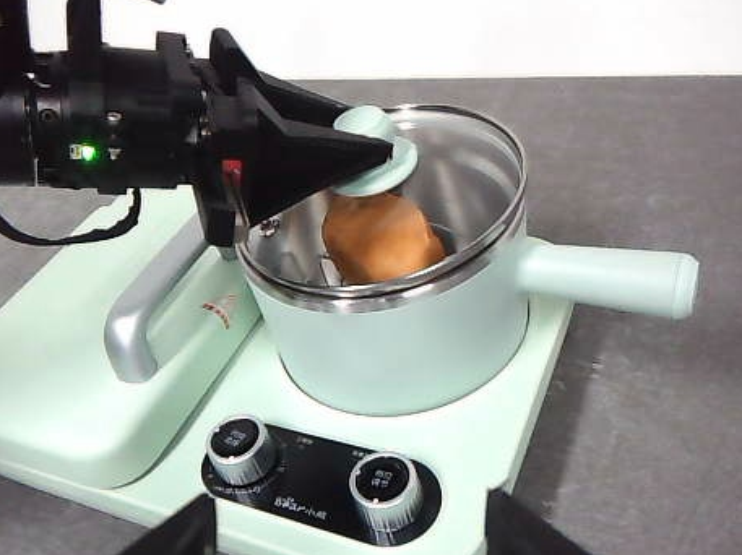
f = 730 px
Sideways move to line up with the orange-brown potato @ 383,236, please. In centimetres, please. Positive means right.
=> +1.9
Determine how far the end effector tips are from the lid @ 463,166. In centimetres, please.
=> 32.4
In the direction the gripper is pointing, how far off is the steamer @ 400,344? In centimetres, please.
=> 22.8
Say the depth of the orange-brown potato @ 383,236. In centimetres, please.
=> 37.7
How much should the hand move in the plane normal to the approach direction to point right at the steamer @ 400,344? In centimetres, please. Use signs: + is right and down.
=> (+2.6, +5.9)
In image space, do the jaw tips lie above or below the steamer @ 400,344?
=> below
